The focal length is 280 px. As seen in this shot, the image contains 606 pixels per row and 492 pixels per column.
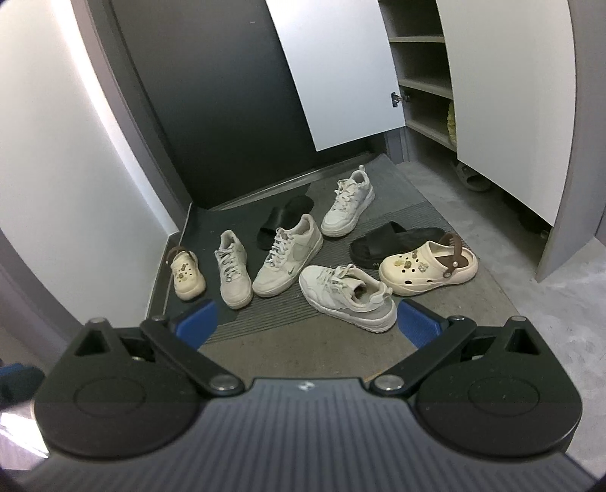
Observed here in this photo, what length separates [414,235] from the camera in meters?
0.747

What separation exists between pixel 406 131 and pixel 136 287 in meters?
1.154

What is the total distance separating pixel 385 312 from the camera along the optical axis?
577 mm

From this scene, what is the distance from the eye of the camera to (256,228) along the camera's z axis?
1066 mm

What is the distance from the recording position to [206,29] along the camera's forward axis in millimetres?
841

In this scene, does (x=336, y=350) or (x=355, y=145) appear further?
(x=355, y=145)

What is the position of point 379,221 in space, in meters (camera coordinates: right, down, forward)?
(0.230, -0.051, 0.891)

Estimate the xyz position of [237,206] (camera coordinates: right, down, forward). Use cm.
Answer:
(-31.2, -13.6, 122.9)

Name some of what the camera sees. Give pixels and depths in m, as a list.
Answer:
- ribbed entry mat (265, 314): 0.739 m
- open shoe cabinet (420, 68): 0.878 m
- dark door (227, 95): 1.024 m

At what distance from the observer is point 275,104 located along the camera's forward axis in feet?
3.556

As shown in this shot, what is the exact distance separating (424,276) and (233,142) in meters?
0.939

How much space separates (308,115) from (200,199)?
653 millimetres

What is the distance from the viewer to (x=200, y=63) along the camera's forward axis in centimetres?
91.9

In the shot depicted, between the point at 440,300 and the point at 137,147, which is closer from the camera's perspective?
the point at 440,300

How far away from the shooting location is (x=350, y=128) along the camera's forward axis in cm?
100.5

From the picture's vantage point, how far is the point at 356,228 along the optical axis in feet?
2.947

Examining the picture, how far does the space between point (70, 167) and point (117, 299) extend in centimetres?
41.6

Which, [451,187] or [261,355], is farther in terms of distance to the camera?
[451,187]
